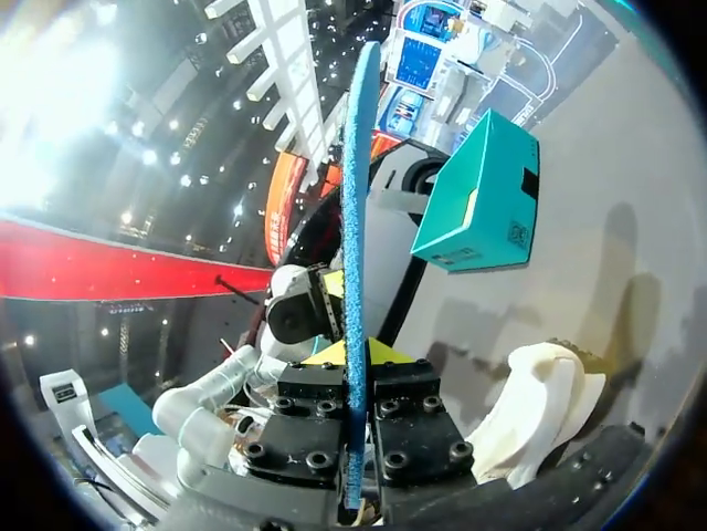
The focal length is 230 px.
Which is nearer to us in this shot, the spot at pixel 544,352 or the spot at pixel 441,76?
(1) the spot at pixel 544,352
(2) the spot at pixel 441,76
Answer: (1)
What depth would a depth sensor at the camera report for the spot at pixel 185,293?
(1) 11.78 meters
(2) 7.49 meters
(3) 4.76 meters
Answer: (3)
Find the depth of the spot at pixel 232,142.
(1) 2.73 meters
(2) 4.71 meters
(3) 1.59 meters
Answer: (2)
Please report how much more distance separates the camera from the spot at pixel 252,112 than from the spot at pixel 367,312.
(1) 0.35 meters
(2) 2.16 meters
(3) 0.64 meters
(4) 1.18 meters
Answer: (2)
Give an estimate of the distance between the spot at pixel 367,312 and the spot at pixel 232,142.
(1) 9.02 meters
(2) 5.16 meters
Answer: (2)
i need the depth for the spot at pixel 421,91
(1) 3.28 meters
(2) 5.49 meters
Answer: (2)
